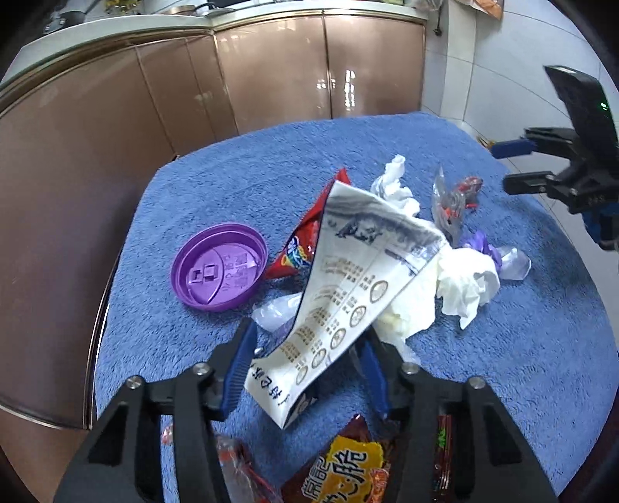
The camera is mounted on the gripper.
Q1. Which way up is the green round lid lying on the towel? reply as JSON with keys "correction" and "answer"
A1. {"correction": "the round lid is purple, not green", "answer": "its rim and moulded tab face up"}

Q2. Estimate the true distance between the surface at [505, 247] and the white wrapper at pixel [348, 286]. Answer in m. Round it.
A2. Approximately 0.18 meters.

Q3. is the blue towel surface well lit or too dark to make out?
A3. Well lit

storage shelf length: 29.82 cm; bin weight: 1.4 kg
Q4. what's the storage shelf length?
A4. 29.82 cm

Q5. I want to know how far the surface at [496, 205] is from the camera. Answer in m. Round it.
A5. Around 0.22 meters.

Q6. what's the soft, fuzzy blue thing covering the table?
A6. It's a blue towel or towel-like cloth.

